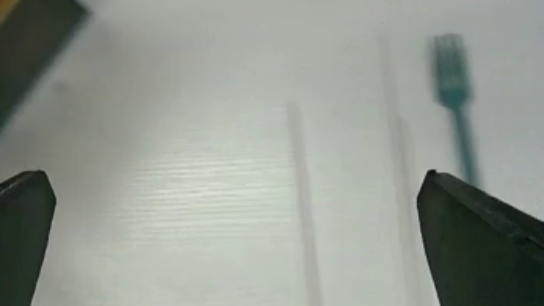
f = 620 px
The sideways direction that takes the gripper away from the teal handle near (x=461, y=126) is left.
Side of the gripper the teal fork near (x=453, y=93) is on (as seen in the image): right
